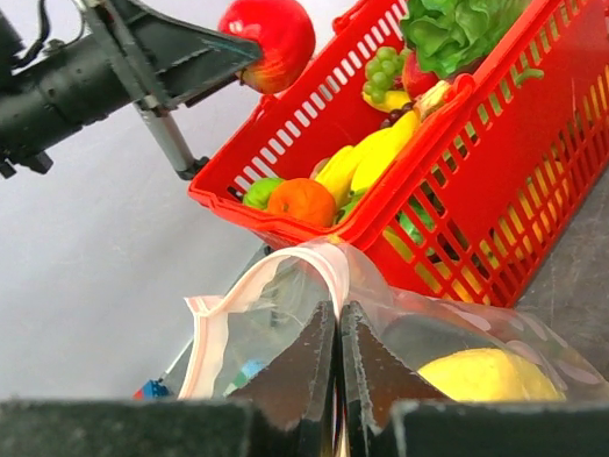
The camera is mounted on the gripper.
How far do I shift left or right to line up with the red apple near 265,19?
Left: 2.4 inches.
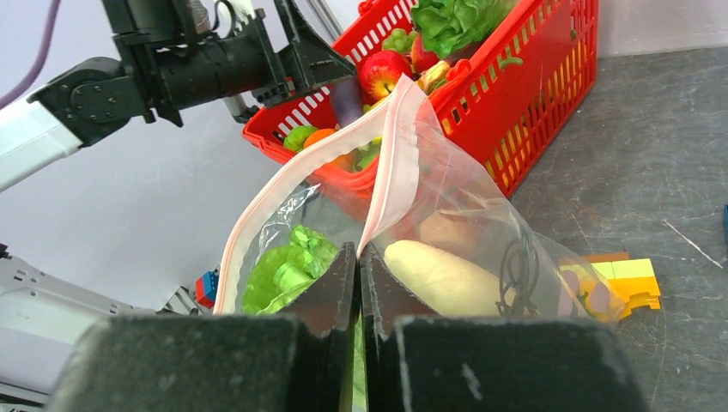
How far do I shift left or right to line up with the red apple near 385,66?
Right: 1.4 inches.
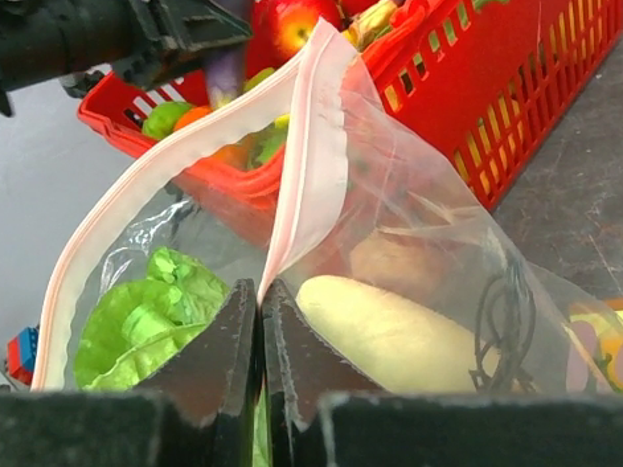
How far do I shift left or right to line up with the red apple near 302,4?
Right: 1.4 inches.
